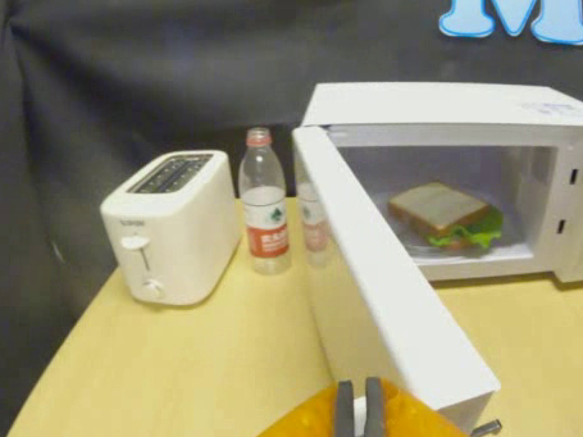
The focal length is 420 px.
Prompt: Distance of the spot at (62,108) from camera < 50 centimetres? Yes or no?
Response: no

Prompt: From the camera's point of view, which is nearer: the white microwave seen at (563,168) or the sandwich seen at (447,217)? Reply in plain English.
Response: Of the sandwich seen at (447,217) and the white microwave seen at (563,168), the one nearer the lens is the white microwave.

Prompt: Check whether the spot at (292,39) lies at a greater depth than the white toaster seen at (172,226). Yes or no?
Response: yes

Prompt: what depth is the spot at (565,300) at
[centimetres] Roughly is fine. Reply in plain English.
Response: The camera is separated from the spot at (565,300) by 48 centimetres.

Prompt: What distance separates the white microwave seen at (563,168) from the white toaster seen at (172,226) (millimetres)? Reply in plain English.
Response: The estimated distance from the white toaster seen at (172,226) to the white microwave seen at (563,168) is 508 millimetres.

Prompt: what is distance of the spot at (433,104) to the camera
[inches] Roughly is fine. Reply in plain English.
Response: The camera is separated from the spot at (433,104) by 20 inches.

